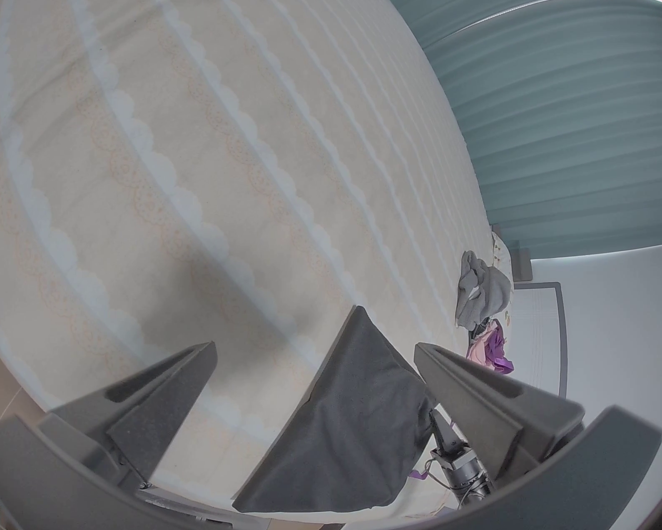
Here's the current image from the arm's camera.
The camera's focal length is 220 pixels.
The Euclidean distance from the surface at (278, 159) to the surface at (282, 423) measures 22.3 cm.
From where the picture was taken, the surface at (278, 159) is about 16.4 cm away.
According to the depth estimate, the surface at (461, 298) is 48.6 cm from the camera.
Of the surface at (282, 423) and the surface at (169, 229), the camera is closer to the surface at (169, 229).
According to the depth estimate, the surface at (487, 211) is 141.8 cm from the camera.
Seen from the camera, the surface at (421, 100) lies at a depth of 46.9 cm.
